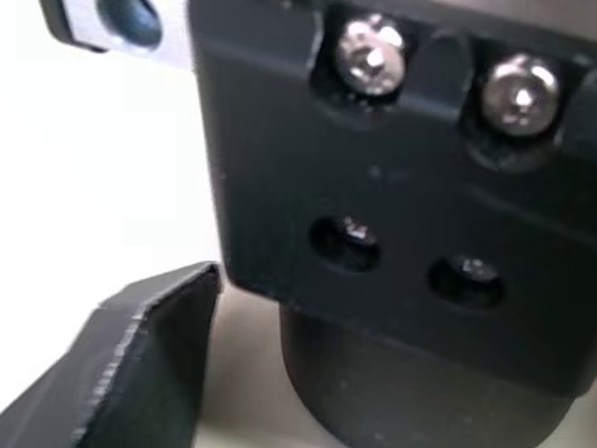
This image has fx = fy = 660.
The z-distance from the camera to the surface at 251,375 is 4.0 in.
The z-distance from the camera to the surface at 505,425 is 3.1 in.
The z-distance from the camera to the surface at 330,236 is 2.3 in.
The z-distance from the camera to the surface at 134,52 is 2.6 in.
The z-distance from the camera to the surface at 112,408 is 2.5 in.
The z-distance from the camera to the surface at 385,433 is 3.3 in.
